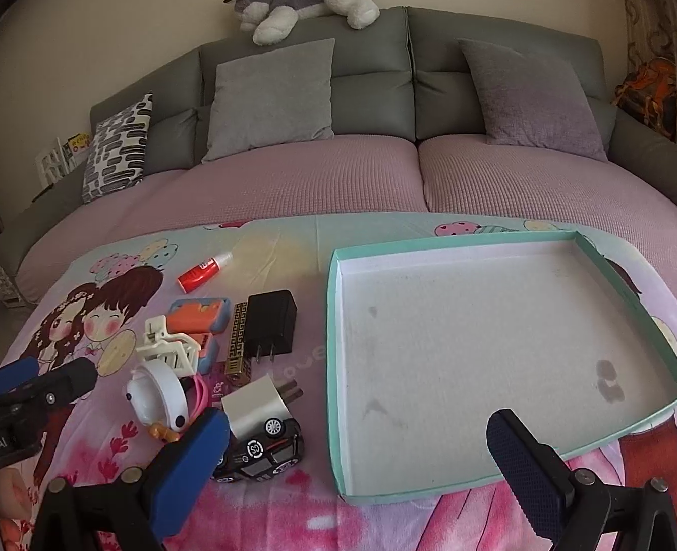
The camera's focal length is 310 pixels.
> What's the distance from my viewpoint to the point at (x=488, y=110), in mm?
688 mm
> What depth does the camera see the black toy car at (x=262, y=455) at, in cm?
16.3 cm
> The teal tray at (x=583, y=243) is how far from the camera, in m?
0.275 m
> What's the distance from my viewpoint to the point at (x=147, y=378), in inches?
7.7 in
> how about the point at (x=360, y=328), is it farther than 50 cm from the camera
No
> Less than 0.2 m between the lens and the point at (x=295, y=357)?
No
